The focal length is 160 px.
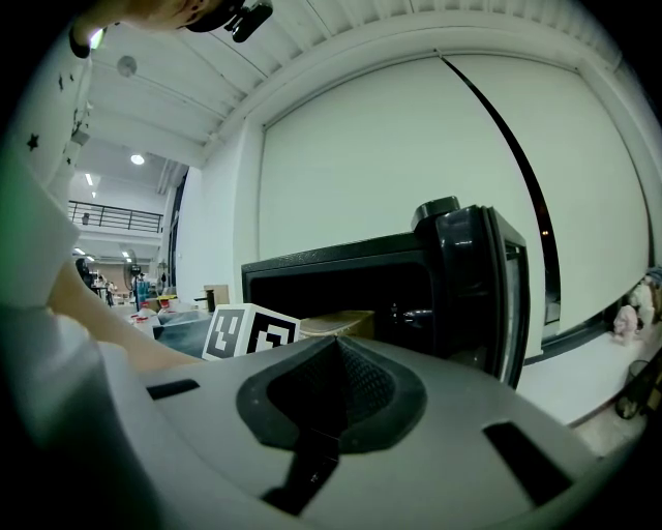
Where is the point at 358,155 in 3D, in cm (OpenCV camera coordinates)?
(15.0, -62.8, 81.6)

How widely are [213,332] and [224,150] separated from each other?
2.126 m

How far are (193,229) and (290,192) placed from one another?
163.8 cm

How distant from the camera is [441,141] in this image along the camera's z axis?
0.595 metres

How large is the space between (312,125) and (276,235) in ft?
3.039

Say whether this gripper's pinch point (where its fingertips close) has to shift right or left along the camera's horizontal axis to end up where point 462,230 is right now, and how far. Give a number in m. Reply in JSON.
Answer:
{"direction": "right", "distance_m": 0.101}

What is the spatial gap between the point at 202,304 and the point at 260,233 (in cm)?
114.6

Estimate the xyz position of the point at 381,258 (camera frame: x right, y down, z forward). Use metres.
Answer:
(0.055, -0.004, 0.175)

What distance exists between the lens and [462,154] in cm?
54.8

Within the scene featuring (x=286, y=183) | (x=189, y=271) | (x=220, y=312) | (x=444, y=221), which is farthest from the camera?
(x=189, y=271)

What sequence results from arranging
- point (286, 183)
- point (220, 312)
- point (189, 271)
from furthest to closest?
point (189, 271) → point (286, 183) → point (220, 312)

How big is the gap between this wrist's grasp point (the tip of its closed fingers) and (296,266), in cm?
15.1

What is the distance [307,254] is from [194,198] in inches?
106.07

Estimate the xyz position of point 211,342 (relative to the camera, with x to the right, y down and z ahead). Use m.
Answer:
(-0.129, 0.085, 0.130)

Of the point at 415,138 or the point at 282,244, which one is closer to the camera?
the point at 415,138

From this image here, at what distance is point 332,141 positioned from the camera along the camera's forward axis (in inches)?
35.69

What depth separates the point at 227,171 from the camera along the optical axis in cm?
122.4

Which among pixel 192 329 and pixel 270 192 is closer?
pixel 192 329

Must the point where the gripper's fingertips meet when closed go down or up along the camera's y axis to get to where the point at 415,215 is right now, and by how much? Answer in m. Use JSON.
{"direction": "up", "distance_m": 0.098}

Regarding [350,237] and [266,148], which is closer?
[350,237]

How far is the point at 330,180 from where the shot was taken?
902 millimetres

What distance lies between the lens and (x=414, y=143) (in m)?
0.664

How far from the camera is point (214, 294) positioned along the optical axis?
3.593ft

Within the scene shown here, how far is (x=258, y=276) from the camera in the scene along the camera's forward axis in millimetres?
293

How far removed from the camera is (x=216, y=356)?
11.9 centimetres

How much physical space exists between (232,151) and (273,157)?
53.4 centimetres

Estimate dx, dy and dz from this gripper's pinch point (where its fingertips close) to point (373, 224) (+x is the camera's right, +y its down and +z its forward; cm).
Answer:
(21.5, -24.5, 66.3)
